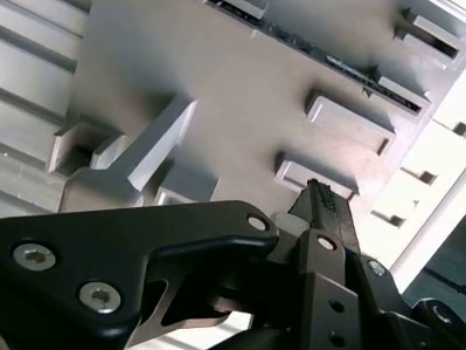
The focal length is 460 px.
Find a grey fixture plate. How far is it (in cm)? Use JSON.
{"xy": [157, 45], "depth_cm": 28.2}
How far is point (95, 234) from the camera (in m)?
0.088
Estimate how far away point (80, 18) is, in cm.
28.2
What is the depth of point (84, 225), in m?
0.089
